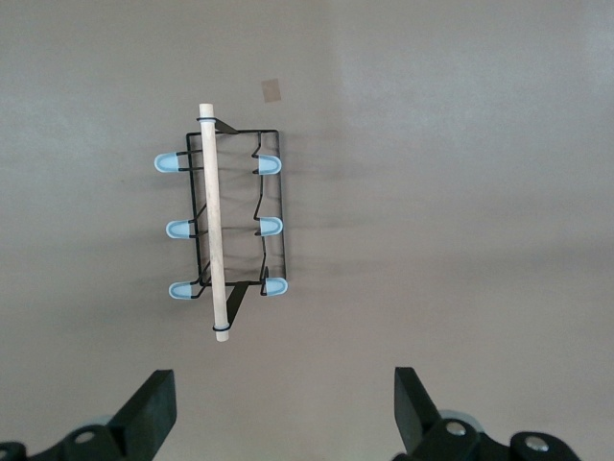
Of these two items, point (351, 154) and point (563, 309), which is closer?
point (351, 154)

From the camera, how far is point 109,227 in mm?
554

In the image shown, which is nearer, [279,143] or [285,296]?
[279,143]

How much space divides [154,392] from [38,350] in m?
0.60

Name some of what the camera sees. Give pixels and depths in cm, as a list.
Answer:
- black cup holder [231, 226]: 56.1 cm

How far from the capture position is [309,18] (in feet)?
1.68

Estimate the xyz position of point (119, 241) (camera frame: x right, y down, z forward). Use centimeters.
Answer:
(-28.8, 1.0, 55.9)

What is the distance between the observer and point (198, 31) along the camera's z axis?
0.51m

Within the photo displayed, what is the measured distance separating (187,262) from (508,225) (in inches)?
19.76

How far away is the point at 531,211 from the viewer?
575 millimetres

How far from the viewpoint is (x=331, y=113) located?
53.6cm

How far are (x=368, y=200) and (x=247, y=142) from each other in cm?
19.9

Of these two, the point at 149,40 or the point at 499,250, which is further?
the point at 499,250

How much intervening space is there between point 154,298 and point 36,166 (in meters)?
0.25

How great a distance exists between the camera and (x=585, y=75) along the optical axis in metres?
0.54

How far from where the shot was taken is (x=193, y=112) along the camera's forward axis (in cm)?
52.9

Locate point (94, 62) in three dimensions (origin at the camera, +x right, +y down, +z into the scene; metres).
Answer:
(-0.299, -0.238, 0.511)

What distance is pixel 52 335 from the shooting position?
582 millimetres
